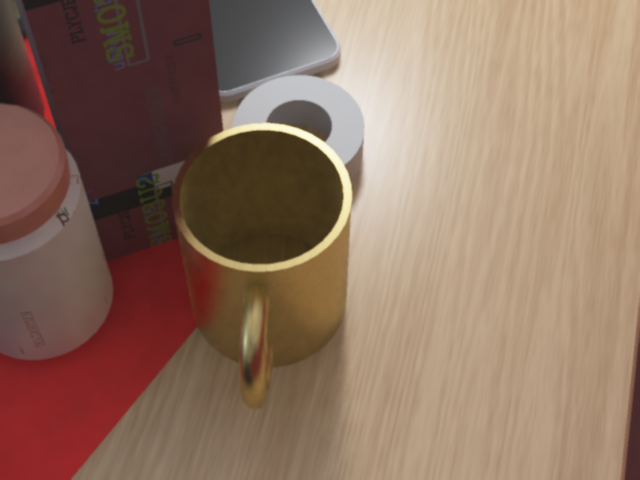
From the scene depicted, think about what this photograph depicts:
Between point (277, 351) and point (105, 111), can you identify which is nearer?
point (105, 111)

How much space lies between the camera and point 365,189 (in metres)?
0.538

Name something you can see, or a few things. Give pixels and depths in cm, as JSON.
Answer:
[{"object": "mug", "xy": [261, 221], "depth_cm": 50.9}]

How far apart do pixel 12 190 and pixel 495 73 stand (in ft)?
0.904

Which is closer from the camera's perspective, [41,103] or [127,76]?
[127,76]

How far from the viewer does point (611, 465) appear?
0.463 m

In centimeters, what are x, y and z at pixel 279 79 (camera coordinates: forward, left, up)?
(54.9, 2.0, 7.9)

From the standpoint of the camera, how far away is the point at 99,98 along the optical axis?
423 millimetres

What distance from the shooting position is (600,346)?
493 mm

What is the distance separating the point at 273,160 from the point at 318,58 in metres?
0.119

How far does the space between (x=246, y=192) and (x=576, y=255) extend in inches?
6.20

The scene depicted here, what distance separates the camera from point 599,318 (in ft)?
1.642

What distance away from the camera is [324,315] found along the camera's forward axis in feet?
1.532

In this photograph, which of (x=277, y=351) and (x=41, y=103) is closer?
(x=277, y=351)

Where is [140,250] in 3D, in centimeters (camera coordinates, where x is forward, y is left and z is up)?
(51.7, 8.3, -0.5)

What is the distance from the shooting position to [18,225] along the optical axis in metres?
0.402

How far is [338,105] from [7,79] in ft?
0.510

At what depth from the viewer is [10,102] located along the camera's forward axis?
0.514 m
